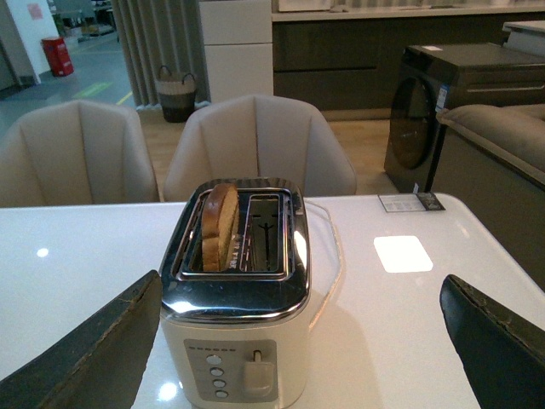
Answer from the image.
<question>How far apart sideways are the gripper tips and the bread at pixel column 220, row 226, and in what direction? Answer in a sentence.</question>
<answer>It comes to 6.2 cm to the left.</answer>
<question>Should you shift left or right to be lined up with the toaster at pixel column 234, row 341? Tell me briefly.</question>
<answer>Left, that's it.</answer>
<question>up/down in my cam frame to face the toaster at pixel column 234, row 341
Tell me briefly.</question>
<answer>In the picture, down.</answer>
